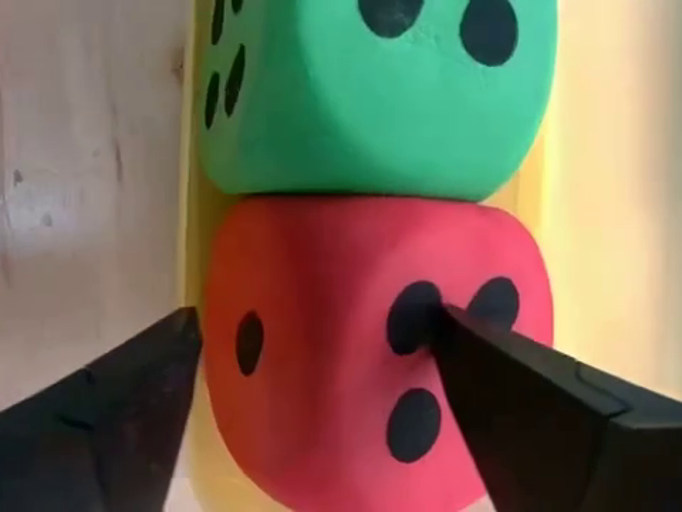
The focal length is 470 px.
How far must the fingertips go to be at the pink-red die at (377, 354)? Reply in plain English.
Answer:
Close to 0.7 inches.
